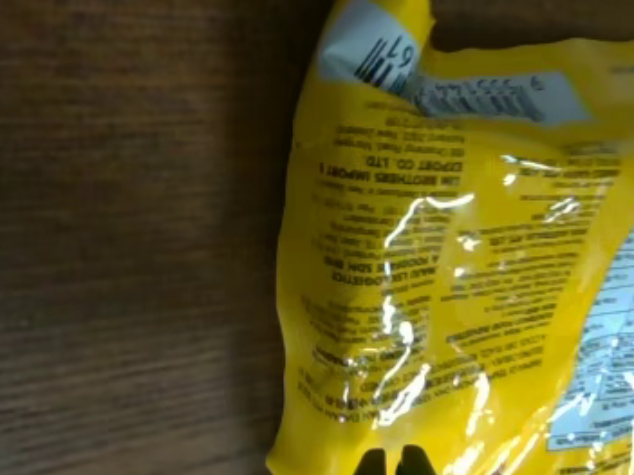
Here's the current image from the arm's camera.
- depth from camera for the surface at <631, 423>
No need to be exact.
- ~13 cm
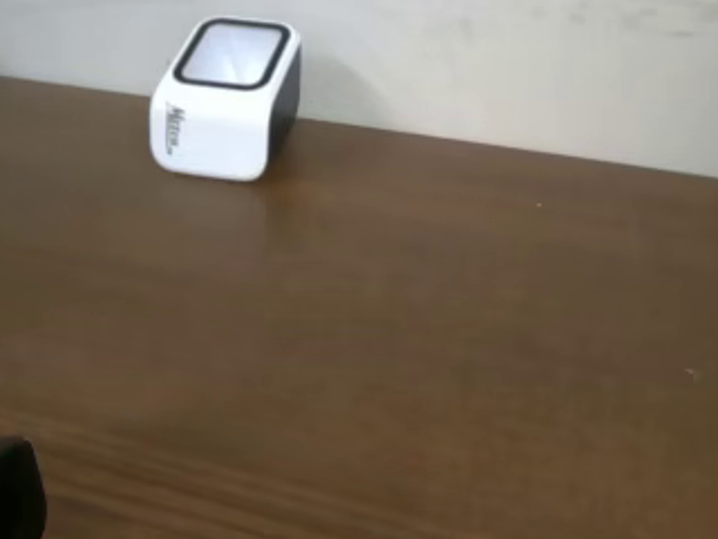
- depth from camera for the surface at <613, 314>
No need to be exact.
- ~42 cm
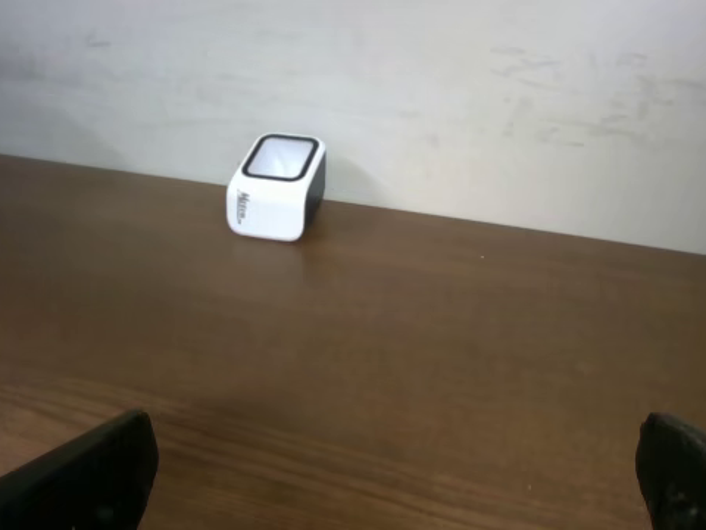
- depth from camera for the surface at <240, 351>
No need to be exact.
- ~38 cm
